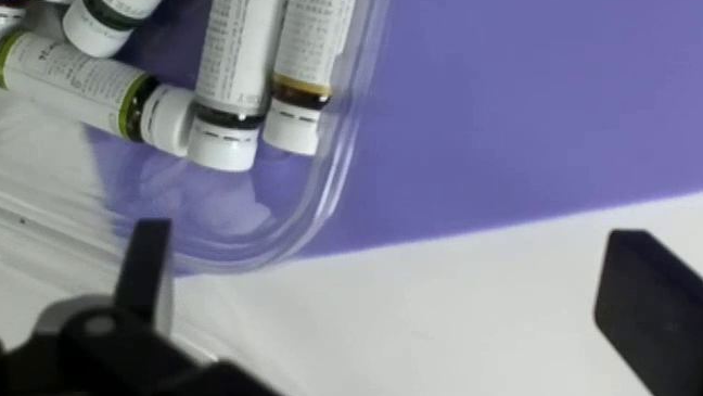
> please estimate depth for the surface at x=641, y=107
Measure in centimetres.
23.1 cm
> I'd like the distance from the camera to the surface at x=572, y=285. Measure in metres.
0.247 m
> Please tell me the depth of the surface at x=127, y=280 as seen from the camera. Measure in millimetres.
128 mm
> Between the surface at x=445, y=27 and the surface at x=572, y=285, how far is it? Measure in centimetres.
8.5 cm
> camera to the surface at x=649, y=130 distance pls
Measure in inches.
9.1 in
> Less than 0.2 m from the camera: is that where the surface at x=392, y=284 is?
no
